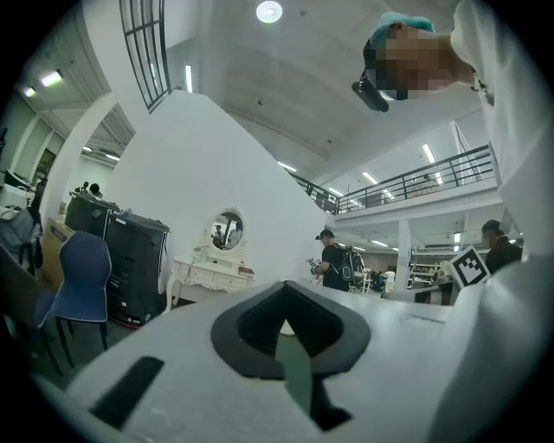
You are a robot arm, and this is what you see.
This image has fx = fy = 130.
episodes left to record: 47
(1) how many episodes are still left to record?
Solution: there are 47 episodes left to record.
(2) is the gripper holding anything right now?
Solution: it's hard to tell, but i can't clearly see it gripping any object.
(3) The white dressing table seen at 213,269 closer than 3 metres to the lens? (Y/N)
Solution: Y.
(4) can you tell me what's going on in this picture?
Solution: it's a wide fisheye view of a big white indoor space with a pale surface up close, a person with a blurred face leaning in, a white vanity with a mirror, some chairs and other people further back.
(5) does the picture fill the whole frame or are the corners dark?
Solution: the corners are dark, with a round fisheye-style view in the middle.
